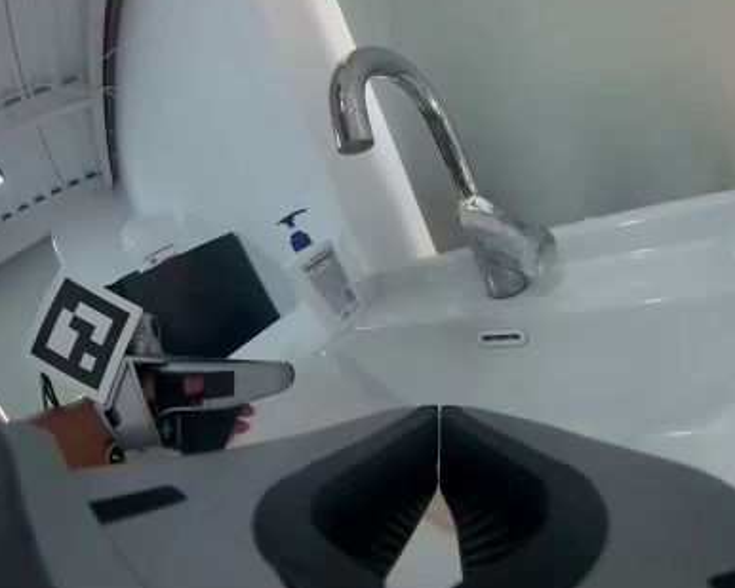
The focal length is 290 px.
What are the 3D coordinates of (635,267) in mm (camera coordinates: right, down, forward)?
(241, -18, 190)

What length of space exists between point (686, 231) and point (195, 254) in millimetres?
1019

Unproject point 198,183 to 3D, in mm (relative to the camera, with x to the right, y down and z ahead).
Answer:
(-581, -349, 911)

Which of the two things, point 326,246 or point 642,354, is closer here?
point 642,354

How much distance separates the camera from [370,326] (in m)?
0.396

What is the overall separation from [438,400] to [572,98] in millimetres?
463

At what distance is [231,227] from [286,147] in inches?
17.86

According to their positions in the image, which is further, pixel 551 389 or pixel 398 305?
pixel 398 305

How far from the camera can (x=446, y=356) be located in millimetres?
322

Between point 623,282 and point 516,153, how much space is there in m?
0.290

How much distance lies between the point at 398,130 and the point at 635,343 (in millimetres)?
517

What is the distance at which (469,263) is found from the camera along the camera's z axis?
0.346 m

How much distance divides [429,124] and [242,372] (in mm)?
262

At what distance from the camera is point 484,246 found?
267mm

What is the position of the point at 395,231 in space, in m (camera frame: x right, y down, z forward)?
(0.051, -0.121, 0.548)

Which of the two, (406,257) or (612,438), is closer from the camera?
(612,438)

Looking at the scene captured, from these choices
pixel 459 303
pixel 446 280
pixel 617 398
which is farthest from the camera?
pixel 446 280

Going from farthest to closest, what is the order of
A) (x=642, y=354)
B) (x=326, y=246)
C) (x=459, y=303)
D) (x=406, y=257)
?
(x=406, y=257)
(x=326, y=246)
(x=459, y=303)
(x=642, y=354)

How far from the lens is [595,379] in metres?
0.209

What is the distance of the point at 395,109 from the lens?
48.4 cm

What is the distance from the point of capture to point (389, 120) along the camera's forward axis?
505 mm

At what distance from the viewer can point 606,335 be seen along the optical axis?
0.189 m

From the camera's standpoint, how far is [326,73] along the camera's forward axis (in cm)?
46.1
